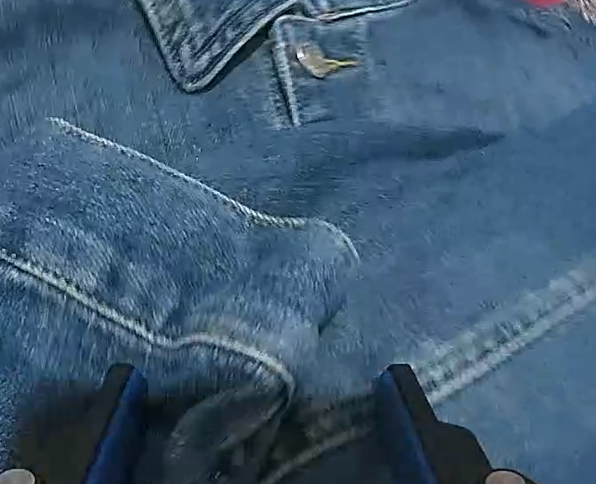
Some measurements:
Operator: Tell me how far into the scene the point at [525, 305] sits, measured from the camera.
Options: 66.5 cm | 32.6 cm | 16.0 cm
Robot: 16.0 cm
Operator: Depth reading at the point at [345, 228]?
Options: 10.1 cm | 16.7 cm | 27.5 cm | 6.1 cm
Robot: 16.7 cm
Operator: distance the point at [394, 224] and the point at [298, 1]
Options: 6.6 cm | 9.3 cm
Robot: 9.3 cm
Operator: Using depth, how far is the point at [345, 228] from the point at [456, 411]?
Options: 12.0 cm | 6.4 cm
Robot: 6.4 cm
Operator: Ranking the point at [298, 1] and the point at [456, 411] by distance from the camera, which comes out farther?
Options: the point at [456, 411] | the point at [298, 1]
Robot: the point at [298, 1]
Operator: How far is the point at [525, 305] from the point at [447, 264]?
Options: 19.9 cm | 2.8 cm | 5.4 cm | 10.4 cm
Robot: 2.8 cm
